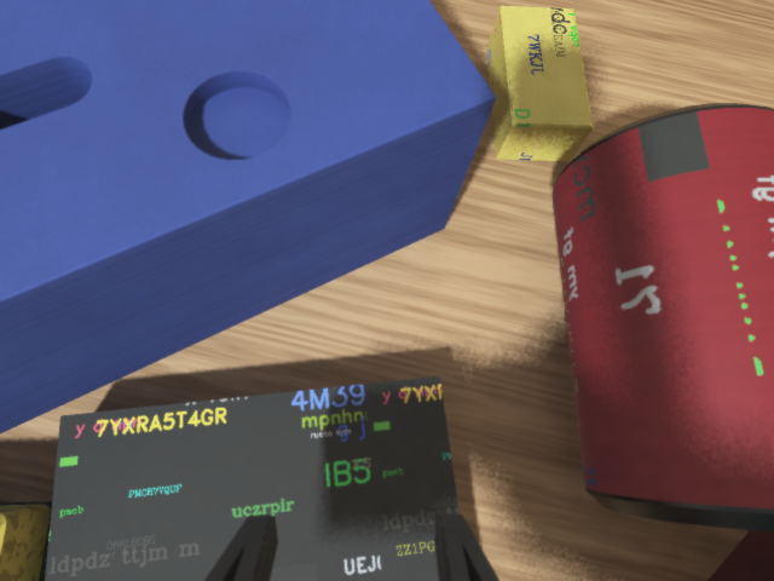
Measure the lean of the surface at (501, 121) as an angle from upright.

about 0°

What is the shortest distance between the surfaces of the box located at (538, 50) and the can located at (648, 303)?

about 1.0 inches

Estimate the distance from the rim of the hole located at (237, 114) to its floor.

about 0.2 inches

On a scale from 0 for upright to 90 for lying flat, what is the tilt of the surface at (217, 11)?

about 90°

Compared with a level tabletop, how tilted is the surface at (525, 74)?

about 0°

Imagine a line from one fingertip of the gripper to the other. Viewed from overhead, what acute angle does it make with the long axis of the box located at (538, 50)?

about 90°

